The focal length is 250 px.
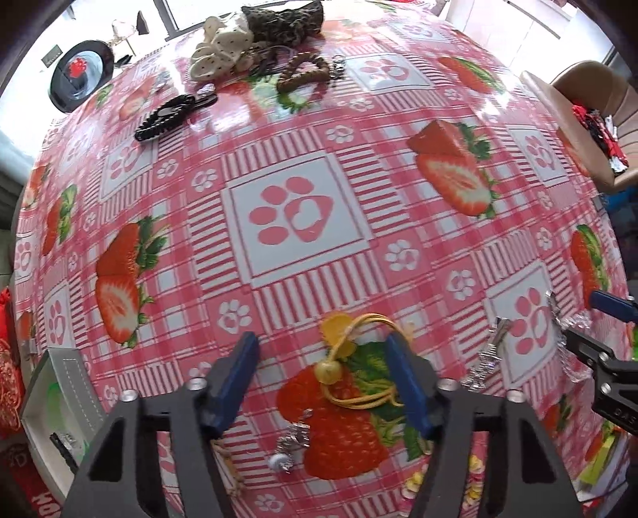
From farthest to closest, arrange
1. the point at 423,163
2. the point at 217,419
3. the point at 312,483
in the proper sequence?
the point at 423,163, the point at 312,483, the point at 217,419

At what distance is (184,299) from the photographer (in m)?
0.13

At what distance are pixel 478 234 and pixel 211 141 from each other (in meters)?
0.20

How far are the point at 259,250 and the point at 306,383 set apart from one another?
7.7 centimetres

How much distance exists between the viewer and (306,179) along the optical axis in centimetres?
14.4

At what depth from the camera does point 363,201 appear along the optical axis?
0.14m

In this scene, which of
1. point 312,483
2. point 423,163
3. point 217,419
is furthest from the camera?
point 423,163

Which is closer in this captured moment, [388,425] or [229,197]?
[388,425]

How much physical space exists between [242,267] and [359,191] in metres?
0.08

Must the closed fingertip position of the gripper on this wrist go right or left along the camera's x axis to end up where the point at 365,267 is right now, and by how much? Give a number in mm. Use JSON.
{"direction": "right", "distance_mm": 24}

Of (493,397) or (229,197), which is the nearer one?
(493,397)

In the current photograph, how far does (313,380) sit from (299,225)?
8.6cm

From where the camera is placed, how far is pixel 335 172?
5.70 inches

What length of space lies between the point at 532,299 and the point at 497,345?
50 millimetres

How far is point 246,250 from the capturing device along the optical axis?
0.444 feet

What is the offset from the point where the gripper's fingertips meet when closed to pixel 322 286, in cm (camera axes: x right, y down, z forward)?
(0.1, -2.7, 0.0)

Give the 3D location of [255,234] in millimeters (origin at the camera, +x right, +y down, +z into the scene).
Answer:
(-38, -22, 137)

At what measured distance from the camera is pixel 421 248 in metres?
0.13

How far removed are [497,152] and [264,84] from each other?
20.9 centimetres

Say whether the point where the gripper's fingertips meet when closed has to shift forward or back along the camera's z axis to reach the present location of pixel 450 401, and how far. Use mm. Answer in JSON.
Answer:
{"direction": "back", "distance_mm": 67}

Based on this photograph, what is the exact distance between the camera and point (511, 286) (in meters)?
0.13

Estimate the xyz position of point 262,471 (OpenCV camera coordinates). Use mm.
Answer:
(-35, 119, 108)

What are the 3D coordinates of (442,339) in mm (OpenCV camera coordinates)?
(67, 38, 123)

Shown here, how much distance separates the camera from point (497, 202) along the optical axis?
14.0cm

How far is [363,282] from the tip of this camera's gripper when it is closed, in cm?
3.7

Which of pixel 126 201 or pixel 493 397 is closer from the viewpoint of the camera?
pixel 493 397

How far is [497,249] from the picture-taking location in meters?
0.13
